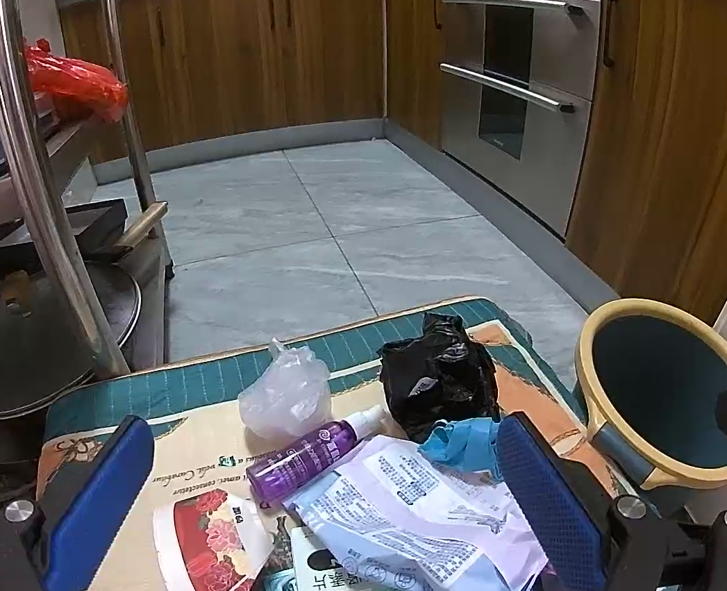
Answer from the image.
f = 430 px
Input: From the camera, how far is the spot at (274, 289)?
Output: 88.9 cm.
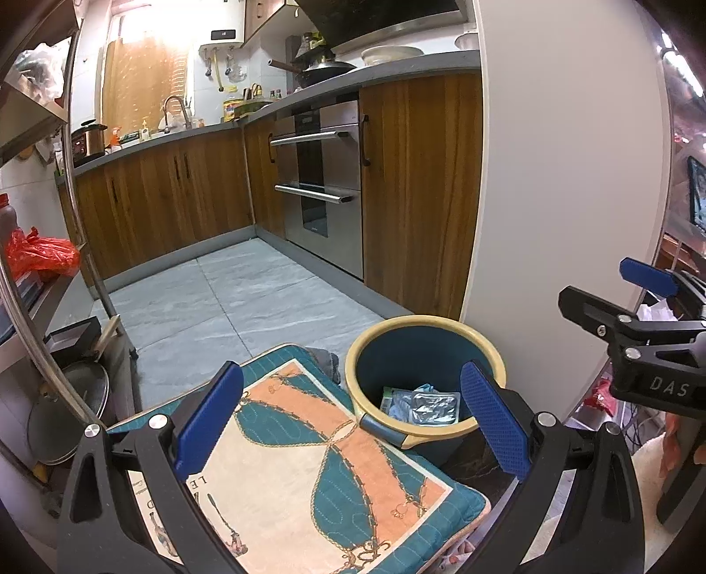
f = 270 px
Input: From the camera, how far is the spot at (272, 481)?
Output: 26.9 cm.
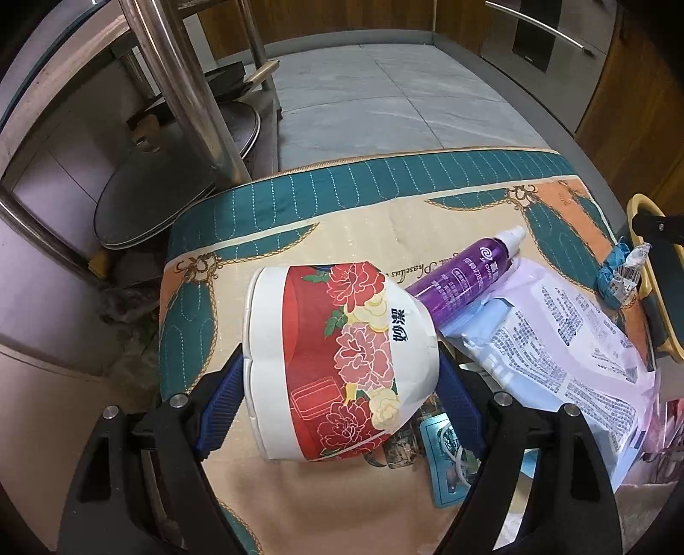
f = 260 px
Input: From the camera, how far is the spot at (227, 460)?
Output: 14.3 cm.
